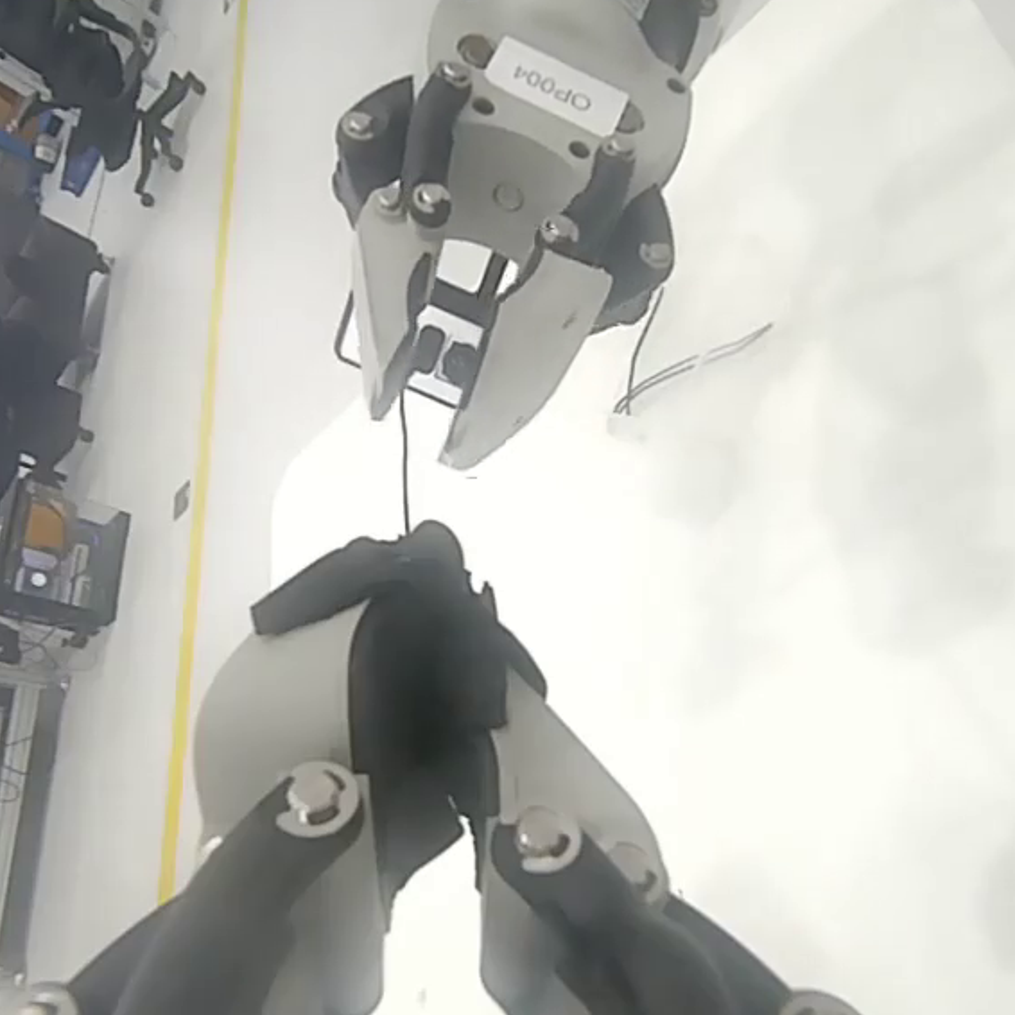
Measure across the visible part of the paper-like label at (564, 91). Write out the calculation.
Physical size ~ 3.8 cm
Endpoints: (490, 56), (621, 119)
Apparent size = sqrt((621 - 490)**2 + (119 - 56)**2) = 145 px
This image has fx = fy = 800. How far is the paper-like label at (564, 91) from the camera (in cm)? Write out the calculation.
Distance = focal length * physical size / apparent size = 800 * 3.8 / 145 = 21.0 cm
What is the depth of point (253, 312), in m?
2.738
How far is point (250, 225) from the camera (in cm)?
297.0
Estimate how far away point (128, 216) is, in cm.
452.9
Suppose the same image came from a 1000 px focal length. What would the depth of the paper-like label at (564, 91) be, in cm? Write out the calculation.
Distance = focal length * physical size / apparent size = 1000 * 3.8 / 145 = 26.2 cm
